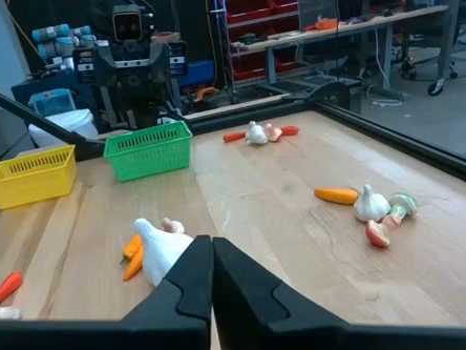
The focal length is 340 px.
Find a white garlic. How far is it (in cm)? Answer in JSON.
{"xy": [373, 206], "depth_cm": 35.6}
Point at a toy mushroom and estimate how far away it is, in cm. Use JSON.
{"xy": [403, 203], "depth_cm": 35.4}
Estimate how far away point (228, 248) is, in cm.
9.4
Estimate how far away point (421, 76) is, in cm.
368.9
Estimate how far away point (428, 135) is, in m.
2.45
